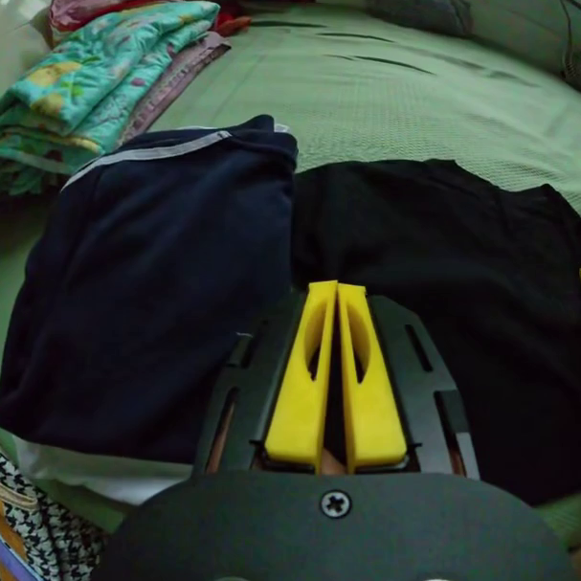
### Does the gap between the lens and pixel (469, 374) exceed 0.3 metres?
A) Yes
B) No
B) No

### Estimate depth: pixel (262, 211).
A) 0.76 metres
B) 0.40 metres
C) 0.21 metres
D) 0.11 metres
C) 0.21 metres

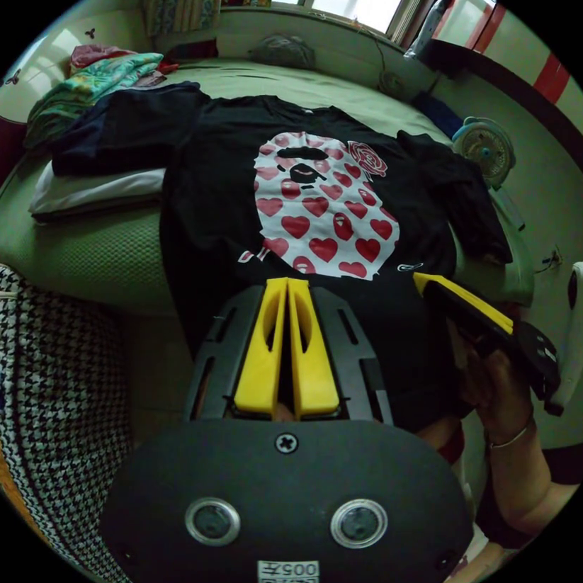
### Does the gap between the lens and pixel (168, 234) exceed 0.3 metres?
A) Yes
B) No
B) No

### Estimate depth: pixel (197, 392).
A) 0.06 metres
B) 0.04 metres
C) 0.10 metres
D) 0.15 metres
A) 0.06 metres

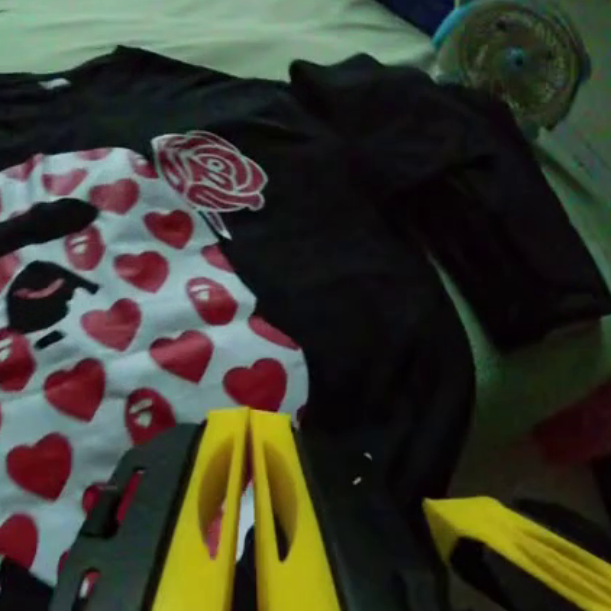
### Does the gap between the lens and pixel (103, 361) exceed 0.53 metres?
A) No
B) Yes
A) No

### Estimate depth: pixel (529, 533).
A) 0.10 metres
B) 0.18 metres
B) 0.18 metres

